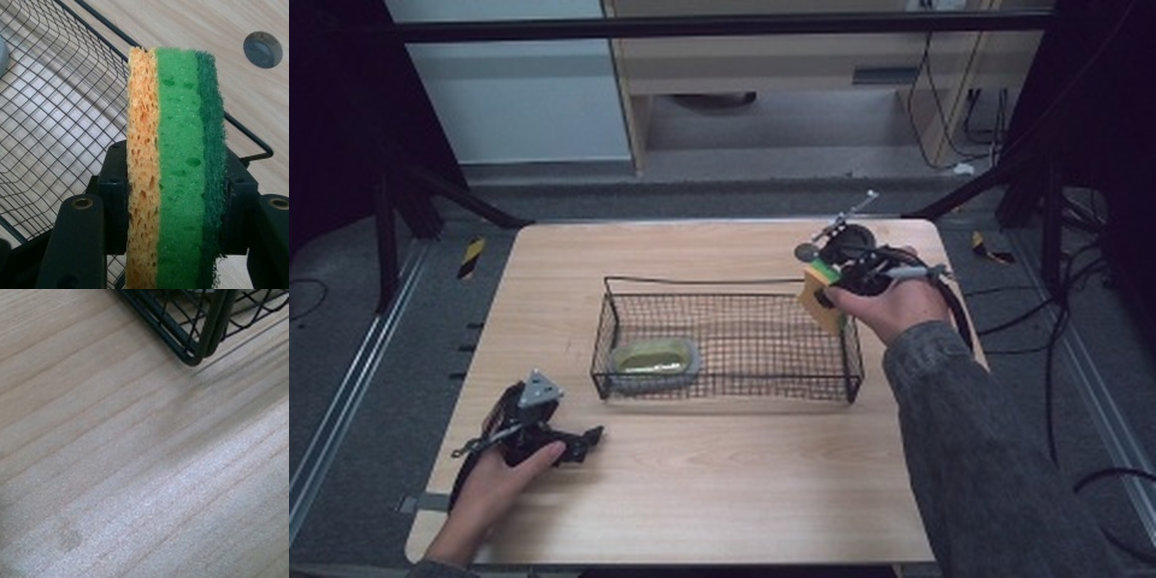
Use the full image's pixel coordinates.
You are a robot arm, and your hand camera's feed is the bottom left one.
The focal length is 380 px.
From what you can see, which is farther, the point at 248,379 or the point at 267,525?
the point at 248,379

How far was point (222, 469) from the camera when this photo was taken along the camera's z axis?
109 mm

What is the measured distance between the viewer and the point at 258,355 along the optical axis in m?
0.130

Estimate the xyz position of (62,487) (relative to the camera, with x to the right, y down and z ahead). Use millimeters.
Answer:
(-23, 15, 102)

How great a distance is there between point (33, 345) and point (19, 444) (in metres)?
0.037

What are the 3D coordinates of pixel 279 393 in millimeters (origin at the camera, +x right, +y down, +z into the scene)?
(42, -12, 123)

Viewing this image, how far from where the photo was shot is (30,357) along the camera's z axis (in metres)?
0.122

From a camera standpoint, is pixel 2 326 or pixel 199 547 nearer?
pixel 199 547

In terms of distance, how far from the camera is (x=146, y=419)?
0.376 feet

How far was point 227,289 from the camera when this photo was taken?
9.1 cm

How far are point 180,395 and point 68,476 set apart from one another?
0.143 feet

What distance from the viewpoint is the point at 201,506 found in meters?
0.103

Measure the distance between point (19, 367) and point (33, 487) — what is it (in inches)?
1.65

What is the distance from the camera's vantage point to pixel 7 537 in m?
0.094

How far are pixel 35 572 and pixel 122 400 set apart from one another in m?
0.056

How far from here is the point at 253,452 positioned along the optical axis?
0.369 feet
